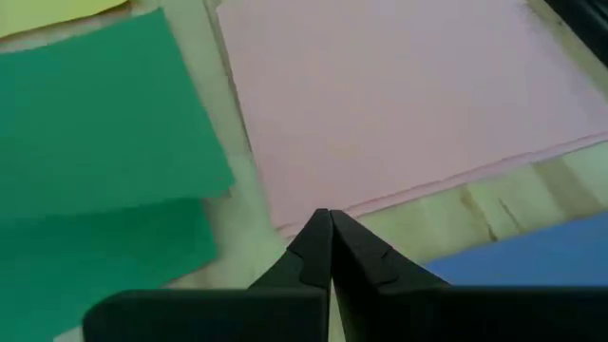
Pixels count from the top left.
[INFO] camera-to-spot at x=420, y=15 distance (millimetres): 303
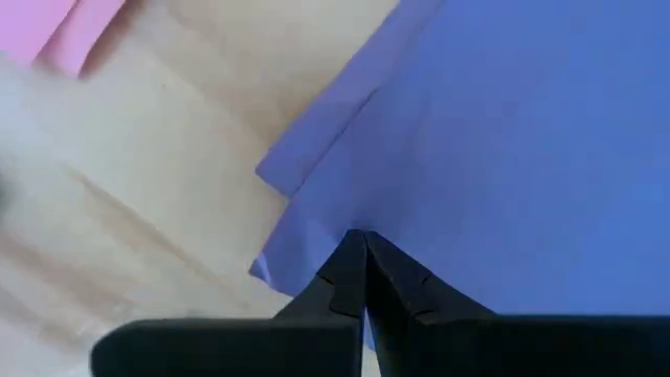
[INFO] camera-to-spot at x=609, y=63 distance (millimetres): 97
